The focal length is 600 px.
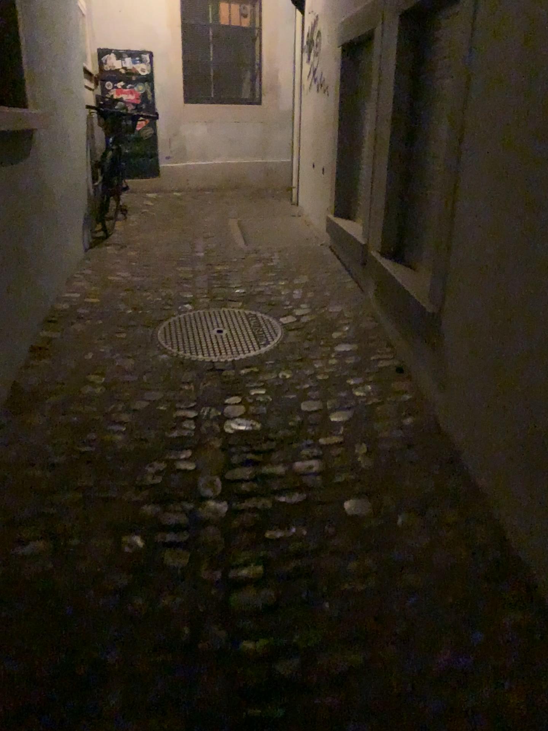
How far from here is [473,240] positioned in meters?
1.99

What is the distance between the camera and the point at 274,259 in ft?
14.6

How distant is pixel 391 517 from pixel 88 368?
5.25 ft

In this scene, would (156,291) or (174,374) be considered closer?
(174,374)

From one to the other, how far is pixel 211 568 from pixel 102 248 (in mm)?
3374

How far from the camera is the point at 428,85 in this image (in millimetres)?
2711

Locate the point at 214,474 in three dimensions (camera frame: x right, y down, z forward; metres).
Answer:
(-0.21, 0.41, 2.11)

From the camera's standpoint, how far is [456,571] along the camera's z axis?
1.68m

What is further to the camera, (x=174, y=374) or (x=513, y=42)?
(x=174, y=374)

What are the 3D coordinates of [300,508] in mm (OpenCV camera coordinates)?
(86, 484, 1938)

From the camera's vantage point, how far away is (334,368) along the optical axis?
9.37 ft

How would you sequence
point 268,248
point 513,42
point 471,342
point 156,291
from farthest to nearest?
point 268,248
point 156,291
point 471,342
point 513,42

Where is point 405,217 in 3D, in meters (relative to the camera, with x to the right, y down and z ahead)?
(0.69, -0.73, 3.16)

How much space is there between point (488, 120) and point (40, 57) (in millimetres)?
2564

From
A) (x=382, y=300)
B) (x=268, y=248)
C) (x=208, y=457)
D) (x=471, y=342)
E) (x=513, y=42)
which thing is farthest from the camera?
(x=268, y=248)

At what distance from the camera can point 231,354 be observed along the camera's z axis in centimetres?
304

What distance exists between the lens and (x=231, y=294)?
3.83 metres

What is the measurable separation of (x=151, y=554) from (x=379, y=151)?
2.66m

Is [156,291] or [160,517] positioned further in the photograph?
[156,291]

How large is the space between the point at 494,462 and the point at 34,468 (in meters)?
1.53

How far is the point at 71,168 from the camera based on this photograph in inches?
156

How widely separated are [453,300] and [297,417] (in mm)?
765

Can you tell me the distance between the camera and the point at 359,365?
2.87 metres
